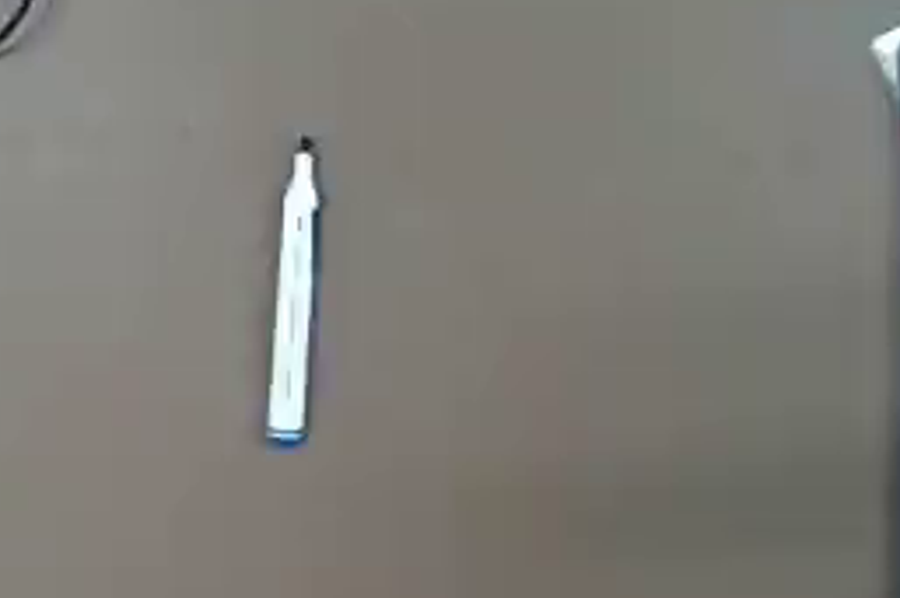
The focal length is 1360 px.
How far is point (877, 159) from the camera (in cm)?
59.3
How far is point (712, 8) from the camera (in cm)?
58.9
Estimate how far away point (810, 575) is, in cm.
61.6
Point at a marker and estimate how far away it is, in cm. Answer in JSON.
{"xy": [292, 295], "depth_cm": 60.5}
